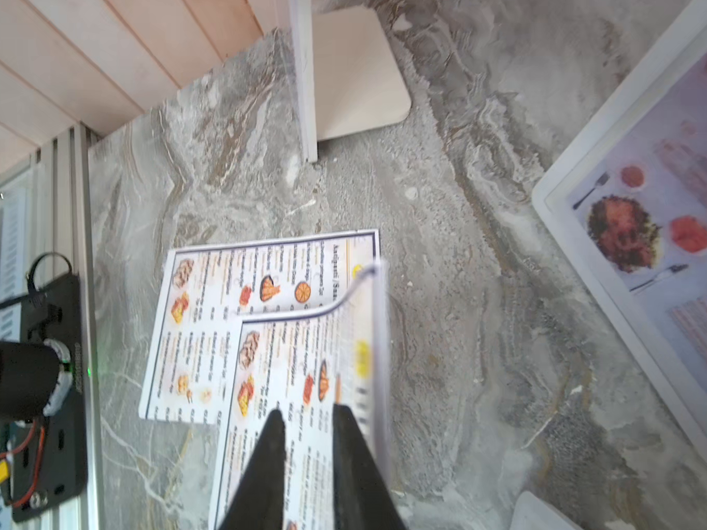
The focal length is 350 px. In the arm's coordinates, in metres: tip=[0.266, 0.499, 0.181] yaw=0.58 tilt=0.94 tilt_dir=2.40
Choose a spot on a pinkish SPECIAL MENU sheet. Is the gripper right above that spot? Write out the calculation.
Pinkish SPECIAL MENU sheet: pixel (703, 202)
Going straight down, the gripper lands at: (390, 414)
Offset right in the picture ~ 0.152 m
Offset up in the picture ~ 0.081 m
Picture right, in the arm's axes = (cos(yaw), sin(yaw)) = (cos(0.58), sin(0.58)) = (0.836, 0.548)
Picture up, in the arm's axes = (-sin(yaw), cos(yaw)) = (-0.548, 0.836)
Move = offset right * picture right + offset up * picture up = 0.152 * (0.836, 0.548) + 0.081 * (-0.548, 0.836) = (0.083, 0.151) m
Goal = tip + move = (0.266, 0.499) + (0.083, 0.151) = (0.349, 0.650) m
Length of the move = sqrt(0.083**2 + 0.151**2) = 0.172 m
Lined up (within 0.02 m)? 0.172 >= 0.02, so no
